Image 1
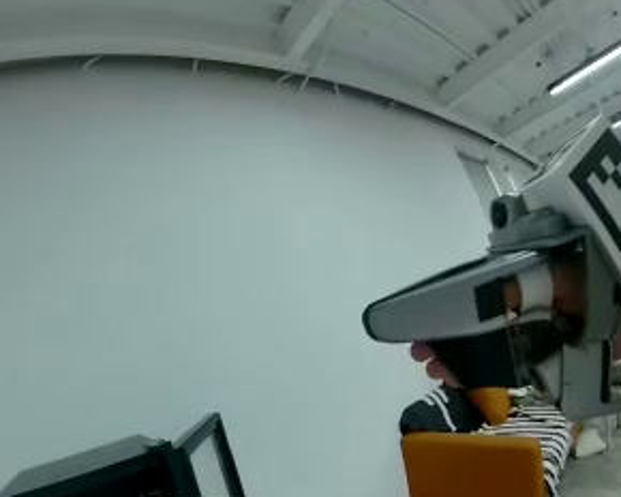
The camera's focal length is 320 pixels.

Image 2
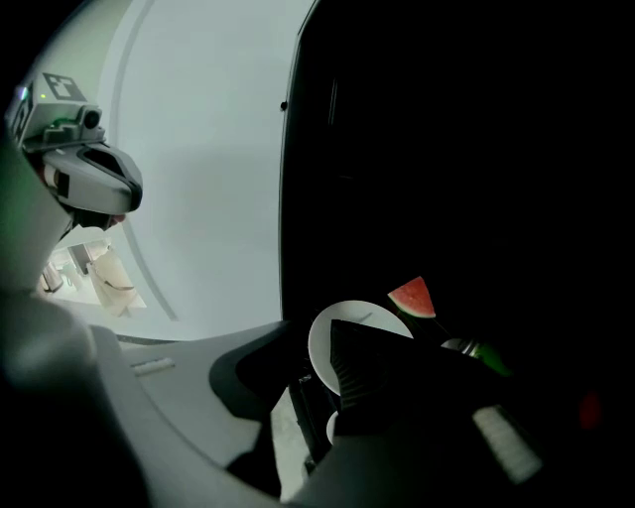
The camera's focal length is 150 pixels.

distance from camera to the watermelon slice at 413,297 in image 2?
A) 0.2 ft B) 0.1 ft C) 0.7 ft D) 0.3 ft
C
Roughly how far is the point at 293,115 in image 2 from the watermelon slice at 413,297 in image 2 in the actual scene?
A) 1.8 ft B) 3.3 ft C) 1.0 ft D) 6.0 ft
C
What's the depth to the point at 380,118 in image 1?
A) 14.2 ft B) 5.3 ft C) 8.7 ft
C
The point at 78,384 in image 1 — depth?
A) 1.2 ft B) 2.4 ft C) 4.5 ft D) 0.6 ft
B
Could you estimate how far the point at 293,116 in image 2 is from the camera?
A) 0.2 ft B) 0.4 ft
B
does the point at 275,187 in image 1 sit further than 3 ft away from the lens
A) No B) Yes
B
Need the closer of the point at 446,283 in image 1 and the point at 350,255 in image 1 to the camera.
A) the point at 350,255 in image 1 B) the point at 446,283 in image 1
B
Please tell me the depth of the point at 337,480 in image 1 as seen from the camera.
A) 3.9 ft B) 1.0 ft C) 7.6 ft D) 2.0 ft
A
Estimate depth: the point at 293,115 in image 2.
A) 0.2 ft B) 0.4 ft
B
